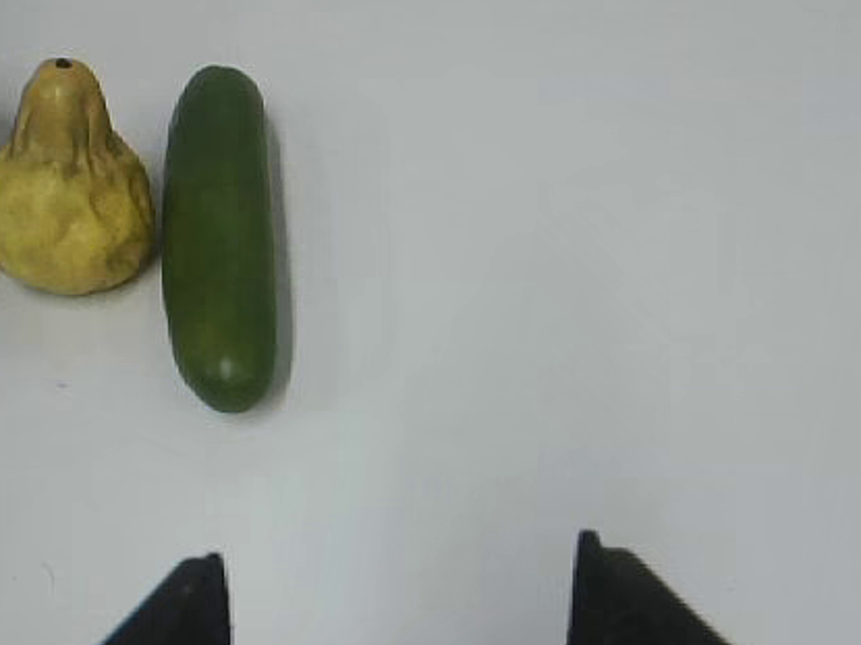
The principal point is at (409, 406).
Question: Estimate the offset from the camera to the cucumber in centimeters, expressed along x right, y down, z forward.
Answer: (-7.3, -6.3, 39.0)

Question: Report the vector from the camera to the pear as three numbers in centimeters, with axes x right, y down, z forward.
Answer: (-13.0, -7.9, 38.1)

